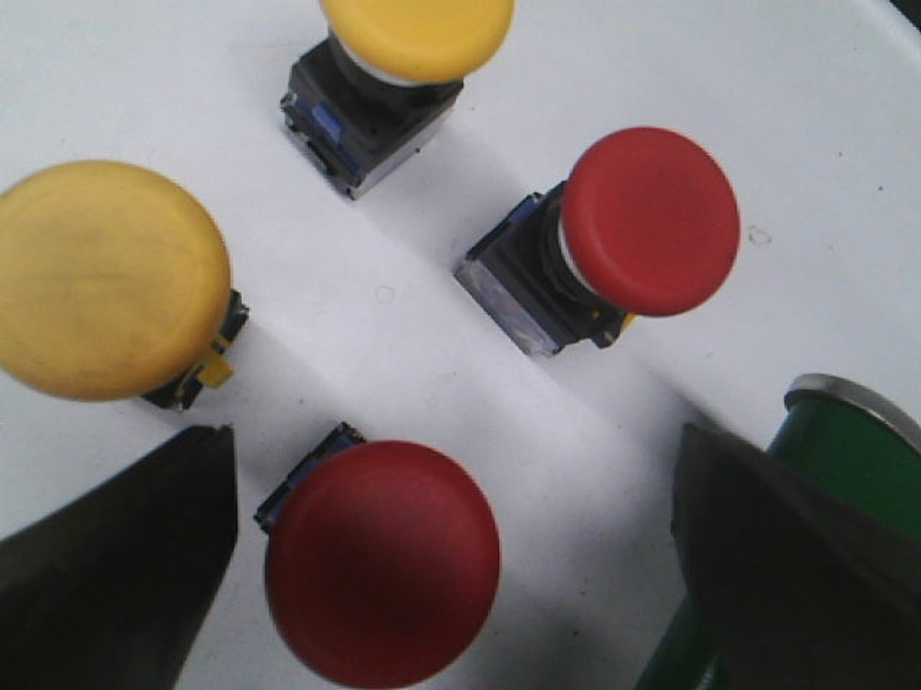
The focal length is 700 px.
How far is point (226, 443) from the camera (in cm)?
10.6
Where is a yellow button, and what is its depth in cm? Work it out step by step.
Position in the image: (117, 266)
Edges: (115, 163), (115, 397)
Size in the image = 397 - 163 = 234 px
True size ≈ 3.7 cm
Distance = focal length * true size / size in the image = 700 * 3.7 / 234 = 11.1 cm
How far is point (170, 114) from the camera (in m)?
0.187
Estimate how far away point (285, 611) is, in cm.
10.9
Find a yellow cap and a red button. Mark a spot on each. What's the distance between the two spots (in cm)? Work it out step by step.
Yellow cap: pixel (433, 42), depth ≈ 13.0 cm
Red button: pixel (651, 214), depth ≈ 13.7 cm
Offset across the image ≈ 5.2 cm
Depth offset = 13.7 - 13.0 = 0.7 cm
Total distance = sqrt(offset across the image^2 + depth offset^2) = sqrt(5.2^2 + 0.7^2) = 5.2 cm
